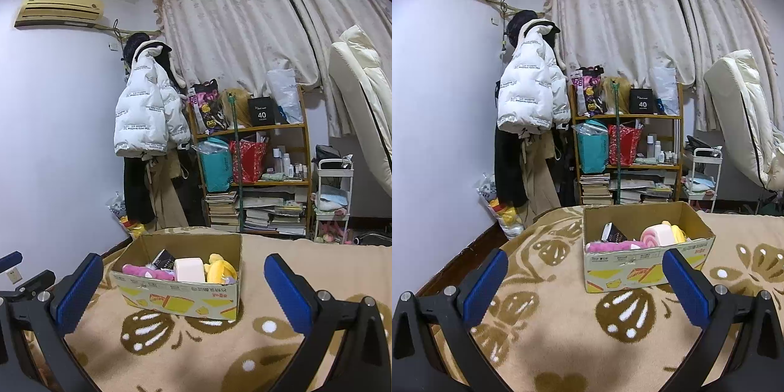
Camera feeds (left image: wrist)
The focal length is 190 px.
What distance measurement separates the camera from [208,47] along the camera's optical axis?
1069mm

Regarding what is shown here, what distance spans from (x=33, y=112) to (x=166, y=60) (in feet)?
3.197

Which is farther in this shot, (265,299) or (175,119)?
(175,119)

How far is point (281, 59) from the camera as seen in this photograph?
2.818ft

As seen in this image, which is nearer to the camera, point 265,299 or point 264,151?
point 265,299

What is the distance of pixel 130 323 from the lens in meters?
0.315

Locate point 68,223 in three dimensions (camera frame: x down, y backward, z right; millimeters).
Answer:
(181, -1053, -842)

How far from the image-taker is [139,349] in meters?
0.257

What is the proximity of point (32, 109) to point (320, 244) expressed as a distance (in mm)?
1575

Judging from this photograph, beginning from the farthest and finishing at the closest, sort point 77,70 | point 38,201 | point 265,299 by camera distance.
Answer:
point 77,70, point 38,201, point 265,299

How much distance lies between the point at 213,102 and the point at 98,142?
842 millimetres

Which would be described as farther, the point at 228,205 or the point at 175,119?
the point at 228,205

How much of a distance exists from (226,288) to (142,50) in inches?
54.49

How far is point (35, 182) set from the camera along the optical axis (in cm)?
86.3

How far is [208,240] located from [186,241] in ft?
0.173

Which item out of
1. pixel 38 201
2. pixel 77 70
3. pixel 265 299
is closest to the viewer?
pixel 265 299

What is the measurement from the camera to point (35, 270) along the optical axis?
2.733ft

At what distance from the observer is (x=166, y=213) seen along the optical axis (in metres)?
1.315

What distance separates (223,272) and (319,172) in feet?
2.420

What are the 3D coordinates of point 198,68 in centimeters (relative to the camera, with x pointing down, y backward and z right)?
(-92.9, -117.7, 3.5)

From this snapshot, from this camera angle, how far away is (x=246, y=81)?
1086mm

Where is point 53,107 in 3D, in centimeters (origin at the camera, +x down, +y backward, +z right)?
(-59.3, -89.7, -92.5)

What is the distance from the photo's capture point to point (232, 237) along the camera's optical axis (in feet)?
1.291
